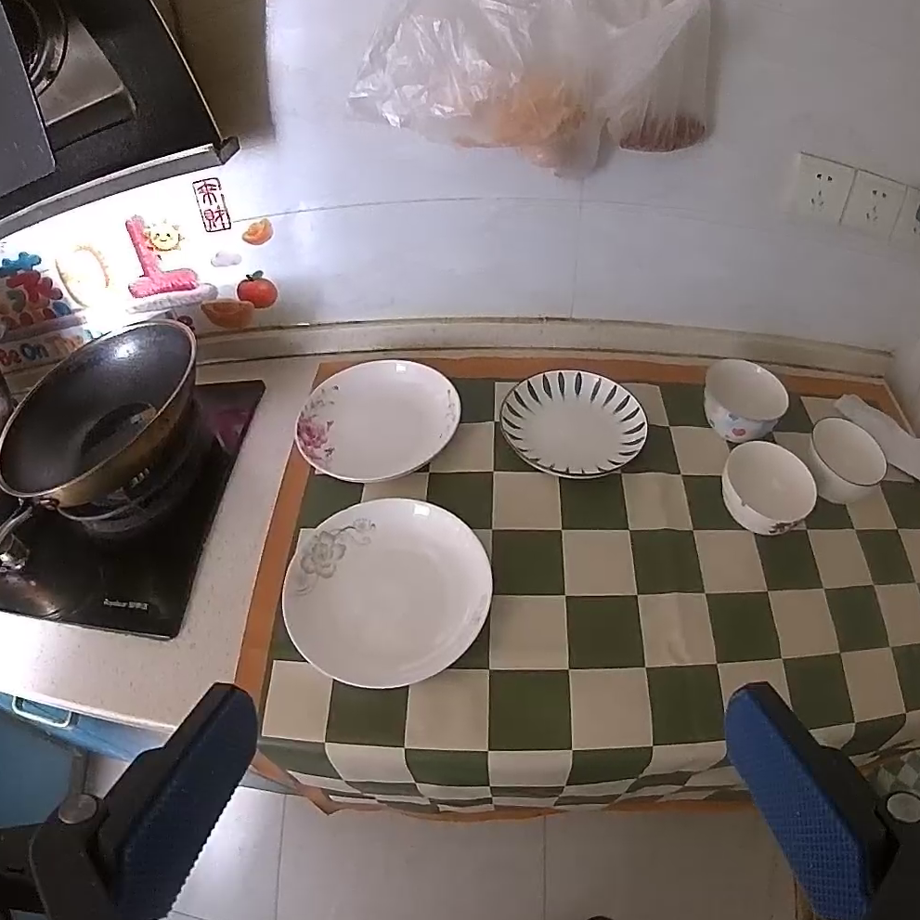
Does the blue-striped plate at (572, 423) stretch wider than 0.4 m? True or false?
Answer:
False
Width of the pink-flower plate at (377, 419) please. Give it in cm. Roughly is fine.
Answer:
Maybe 21 cm.
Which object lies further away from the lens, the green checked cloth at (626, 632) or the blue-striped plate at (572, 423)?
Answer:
It's the blue-striped plate.
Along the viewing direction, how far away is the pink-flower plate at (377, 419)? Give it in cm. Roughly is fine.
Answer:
I'd estimate 71 cm.
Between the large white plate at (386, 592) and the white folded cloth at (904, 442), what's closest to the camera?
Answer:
The large white plate is the nearer one.
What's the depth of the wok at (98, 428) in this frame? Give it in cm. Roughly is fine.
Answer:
65 cm.
